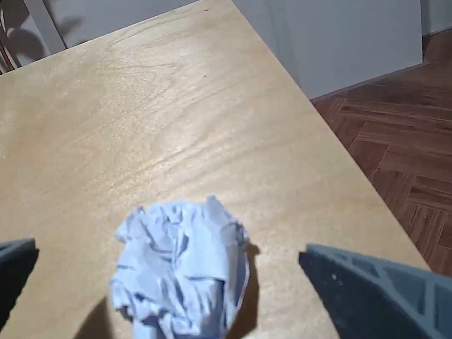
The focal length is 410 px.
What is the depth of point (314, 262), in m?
0.110
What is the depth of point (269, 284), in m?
0.124
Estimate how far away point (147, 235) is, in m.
0.119
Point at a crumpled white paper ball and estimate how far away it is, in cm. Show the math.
Location: (180, 282)
Edges: (110, 298), (248, 279)
Size in pixels = sqrt((248 - 110)^2 + (298 - 279)^2) = 139 px
Real size ≈ 3.9 cm
Distance from the camera = focal length * real size / size in pixels = 410 * 3.9 / 139 = 11.5 cm
